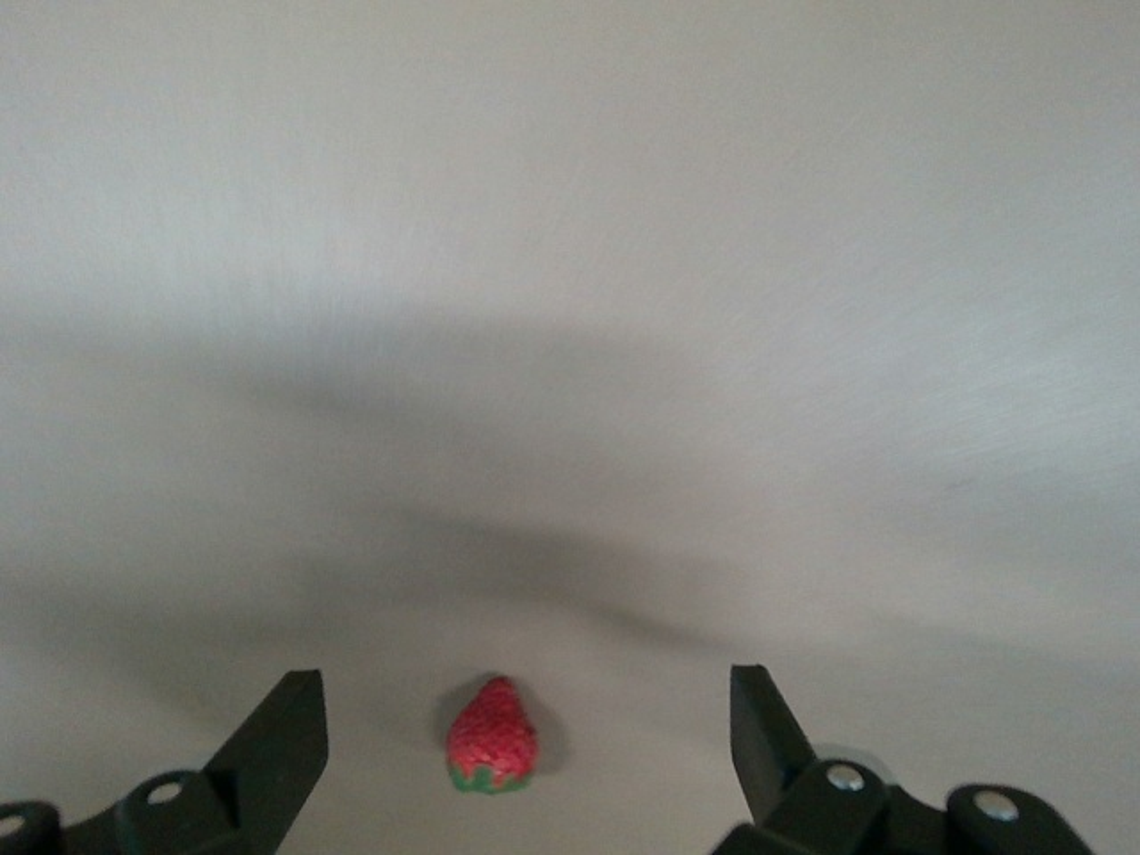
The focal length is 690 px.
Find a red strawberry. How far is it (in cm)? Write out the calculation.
Position in the image: (492, 743)
Edge pixels: (492, 679), (492, 793)
Size in pixels = 793 - 679 = 114 px
True size ≈ 4.0 cm
Depth = focal length × true size / size in pixels = 690 × 4.0 / 114 = 24.2 cm
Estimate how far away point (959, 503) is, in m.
0.219
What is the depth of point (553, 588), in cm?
24.3
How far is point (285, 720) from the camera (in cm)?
12.9
